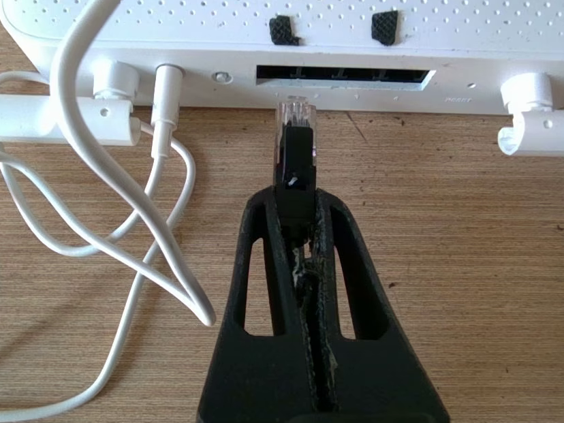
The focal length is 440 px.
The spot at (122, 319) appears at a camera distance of 136 millimetres.
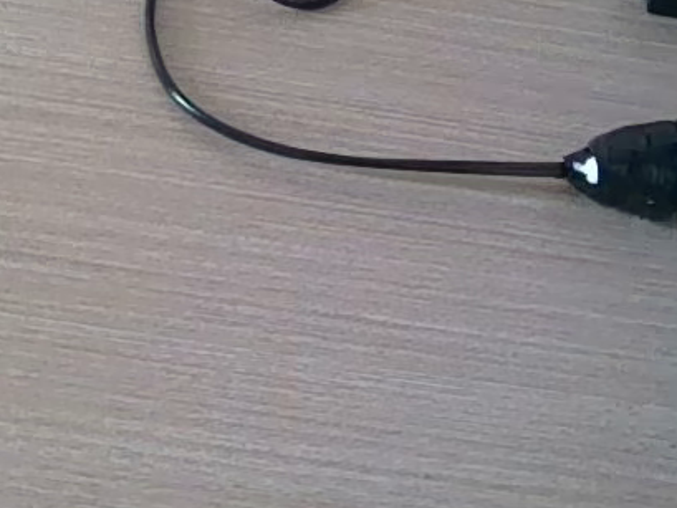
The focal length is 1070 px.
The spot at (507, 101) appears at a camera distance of 394 millimetres.
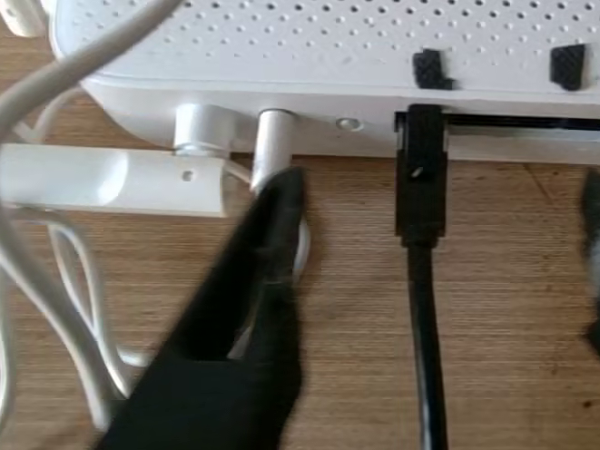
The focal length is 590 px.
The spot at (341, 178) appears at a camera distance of 162 millimetres.
